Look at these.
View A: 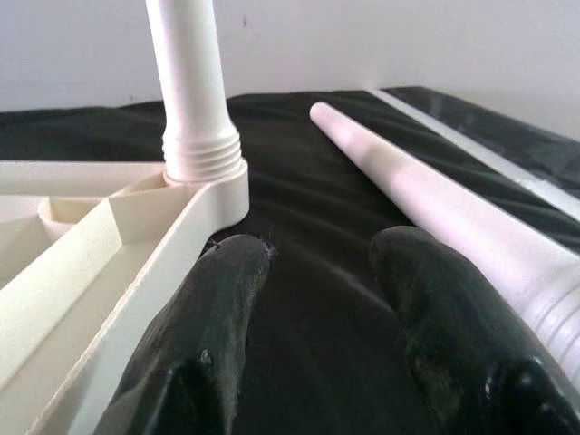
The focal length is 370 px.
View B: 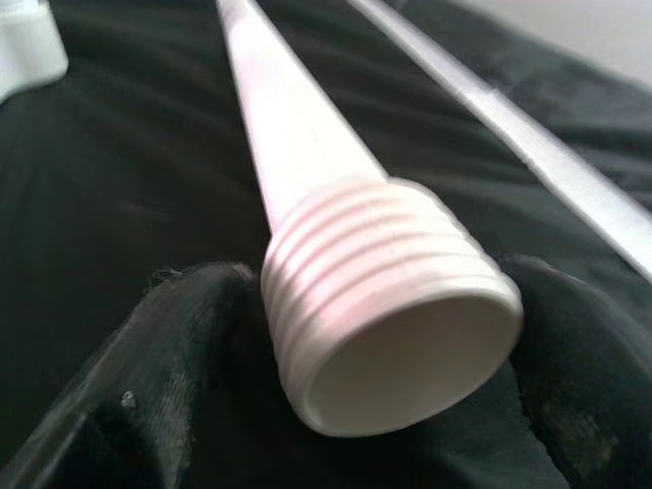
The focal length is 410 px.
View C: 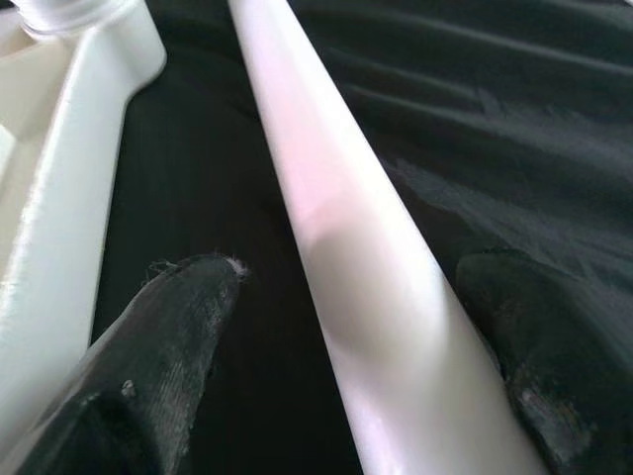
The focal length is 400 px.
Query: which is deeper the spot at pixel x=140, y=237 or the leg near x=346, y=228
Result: The spot at pixel x=140, y=237.
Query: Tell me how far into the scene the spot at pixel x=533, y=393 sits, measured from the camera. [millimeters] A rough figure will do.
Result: Approximately 65 millimeters.
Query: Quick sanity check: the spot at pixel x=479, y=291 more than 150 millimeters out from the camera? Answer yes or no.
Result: No.
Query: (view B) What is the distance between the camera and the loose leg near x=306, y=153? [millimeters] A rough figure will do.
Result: Approximately 117 millimeters.
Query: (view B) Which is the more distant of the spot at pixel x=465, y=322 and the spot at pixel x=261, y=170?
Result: The spot at pixel x=261, y=170.
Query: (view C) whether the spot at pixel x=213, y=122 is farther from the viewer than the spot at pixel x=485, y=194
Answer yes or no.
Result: Yes.
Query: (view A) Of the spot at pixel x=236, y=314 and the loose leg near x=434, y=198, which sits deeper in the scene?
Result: The loose leg near x=434, y=198.
